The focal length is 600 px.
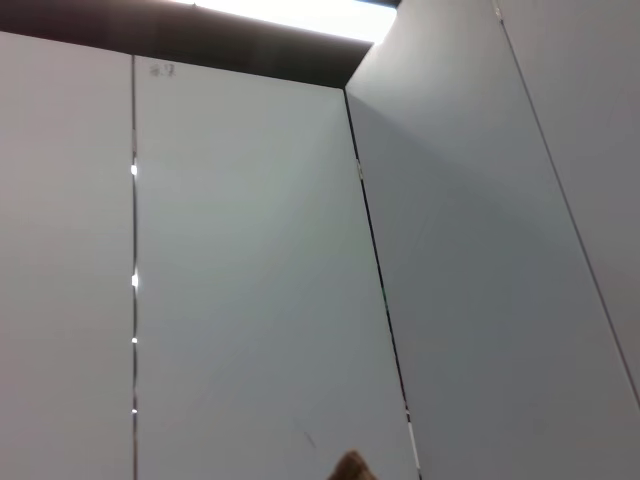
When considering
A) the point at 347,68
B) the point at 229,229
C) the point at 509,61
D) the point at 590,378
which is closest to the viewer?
the point at 590,378

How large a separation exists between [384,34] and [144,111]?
0.44 m

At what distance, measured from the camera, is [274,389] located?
84.0cm

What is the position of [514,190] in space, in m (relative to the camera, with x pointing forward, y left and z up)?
(0.737, -0.228, 0.062)

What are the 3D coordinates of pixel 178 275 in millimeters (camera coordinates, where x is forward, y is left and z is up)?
(876, 214, -49)

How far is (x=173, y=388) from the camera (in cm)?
79.4

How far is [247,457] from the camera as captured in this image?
78.2 centimetres

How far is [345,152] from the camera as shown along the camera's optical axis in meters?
1.12

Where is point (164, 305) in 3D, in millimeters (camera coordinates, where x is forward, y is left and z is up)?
(846, 226, -89)

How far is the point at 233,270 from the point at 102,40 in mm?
2161

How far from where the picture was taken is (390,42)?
106.0 cm

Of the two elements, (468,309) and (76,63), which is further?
(76,63)

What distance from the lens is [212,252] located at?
915 mm

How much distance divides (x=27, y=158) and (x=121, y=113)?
0.17 meters

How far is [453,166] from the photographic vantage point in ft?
2.81

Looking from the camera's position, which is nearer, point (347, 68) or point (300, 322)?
point (300, 322)

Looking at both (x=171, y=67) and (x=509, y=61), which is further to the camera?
(x=171, y=67)

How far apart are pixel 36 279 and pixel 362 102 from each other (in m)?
0.65

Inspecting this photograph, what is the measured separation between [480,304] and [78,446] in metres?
0.52

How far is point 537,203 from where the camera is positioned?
0.70 metres

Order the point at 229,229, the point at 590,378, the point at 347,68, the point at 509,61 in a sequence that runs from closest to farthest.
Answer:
the point at 590,378 < the point at 509,61 < the point at 229,229 < the point at 347,68

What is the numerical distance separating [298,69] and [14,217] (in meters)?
2.36

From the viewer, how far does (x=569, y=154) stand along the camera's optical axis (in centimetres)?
65.6
